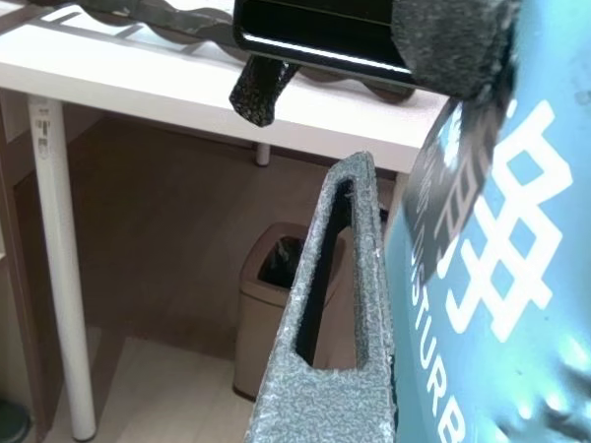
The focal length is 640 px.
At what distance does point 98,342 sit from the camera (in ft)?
4.36

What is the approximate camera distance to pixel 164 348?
4.390 ft

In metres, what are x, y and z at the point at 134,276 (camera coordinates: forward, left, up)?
(1.512, 0.371, -0.130)

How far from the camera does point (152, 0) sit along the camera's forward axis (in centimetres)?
78.1

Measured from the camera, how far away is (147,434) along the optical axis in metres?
1.17

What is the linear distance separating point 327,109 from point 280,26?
563 mm

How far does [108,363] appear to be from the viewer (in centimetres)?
129.1

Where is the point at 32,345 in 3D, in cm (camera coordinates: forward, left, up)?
(101.6, 40.4, -19.3)

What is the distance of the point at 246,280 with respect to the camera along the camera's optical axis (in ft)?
3.65

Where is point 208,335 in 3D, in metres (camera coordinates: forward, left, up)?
(1.385, 0.183, -0.246)

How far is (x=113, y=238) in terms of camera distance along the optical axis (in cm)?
161.0

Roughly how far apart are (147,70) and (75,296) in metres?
0.40

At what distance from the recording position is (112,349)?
132.0 centimetres

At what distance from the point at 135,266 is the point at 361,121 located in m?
0.98

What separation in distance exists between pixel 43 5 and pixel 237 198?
1.06 m

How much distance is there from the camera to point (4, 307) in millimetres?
955

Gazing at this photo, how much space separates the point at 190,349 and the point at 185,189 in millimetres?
613
